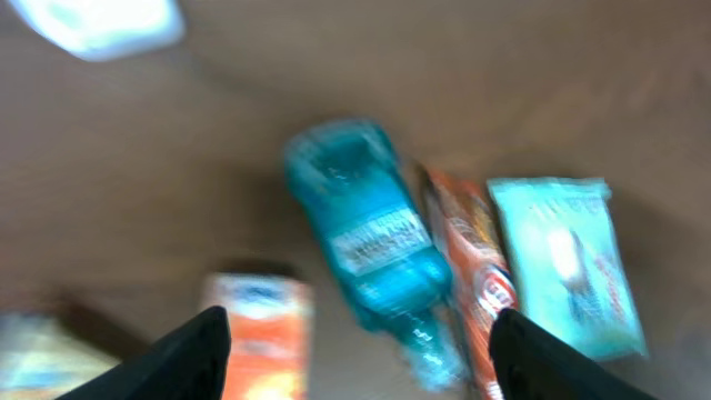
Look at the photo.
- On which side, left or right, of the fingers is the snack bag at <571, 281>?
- right
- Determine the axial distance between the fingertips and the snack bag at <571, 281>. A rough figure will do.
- approximately 0.12 m
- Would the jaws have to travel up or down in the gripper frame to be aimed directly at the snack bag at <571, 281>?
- down
